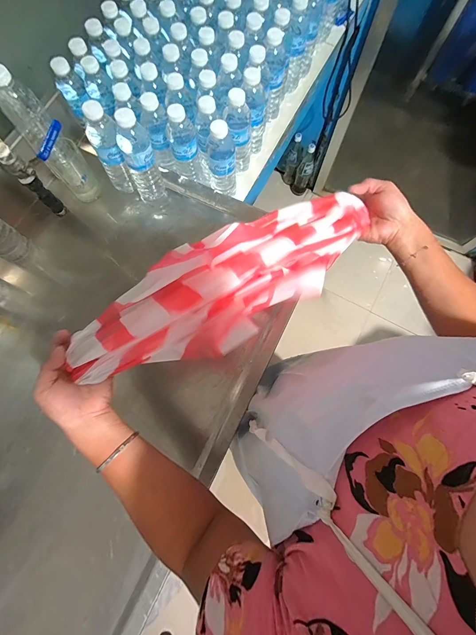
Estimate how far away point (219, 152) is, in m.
0.538
